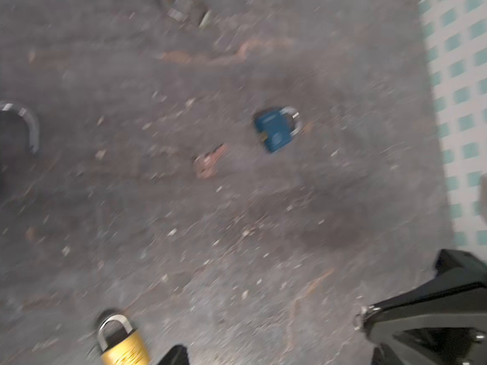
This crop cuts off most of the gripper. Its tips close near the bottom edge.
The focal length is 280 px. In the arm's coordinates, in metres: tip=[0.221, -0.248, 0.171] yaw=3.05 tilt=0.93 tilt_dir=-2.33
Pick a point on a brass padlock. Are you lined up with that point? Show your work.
Brass padlock: pixel (125, 359)
Going straight down, the gripper lands at: (140, 310)
Gap right in the picture ≈ -0.009 m
Gap up in the picture ≈ -0.028 m
Picture right, in the arm's axes = (cos(yaw), sin(yaw)) = (cos(3.05), sin(3.05)) = (-0.996, 0.091)
Picture up, in the arm's axes = (-sin(yaw), cos(yaw)) = (-0.091, -0.996)
Move = gap right · picture right + gap up · picture up = -0.009 · (-0.996, 0.091) + (-0.028) · (-0.091, -0.996) = (0.012, 0.027) m
Target = tip + move = (0.221, -0.248) + (0.012, 0.027) = (0.233, -0.221) m
Length of the move = √(0.012² + 0.027²) = 0.030 m
Lined up (within 0.02 m)? 0.030 ≥ 0.02, so no
